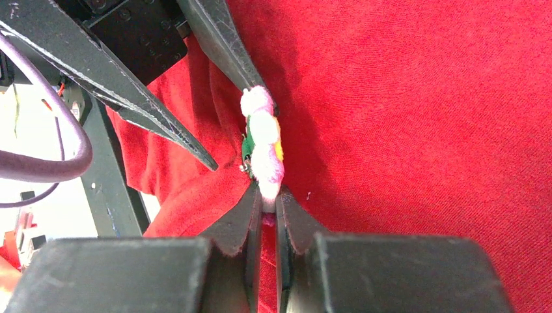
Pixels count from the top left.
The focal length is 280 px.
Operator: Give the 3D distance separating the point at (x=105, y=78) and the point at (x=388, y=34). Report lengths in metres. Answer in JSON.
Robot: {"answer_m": 0.125}
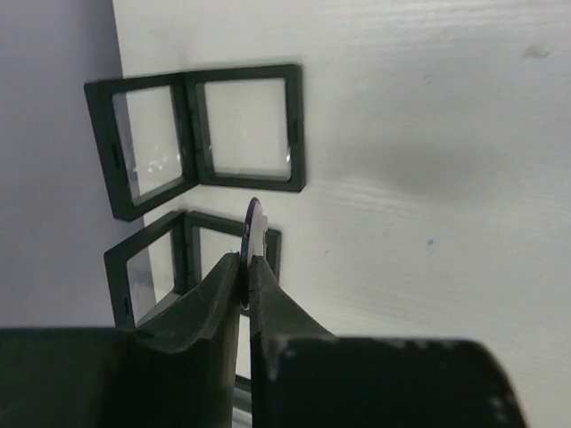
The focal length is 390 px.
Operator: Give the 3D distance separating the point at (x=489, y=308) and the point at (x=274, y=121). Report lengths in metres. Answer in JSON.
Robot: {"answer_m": 0.154}
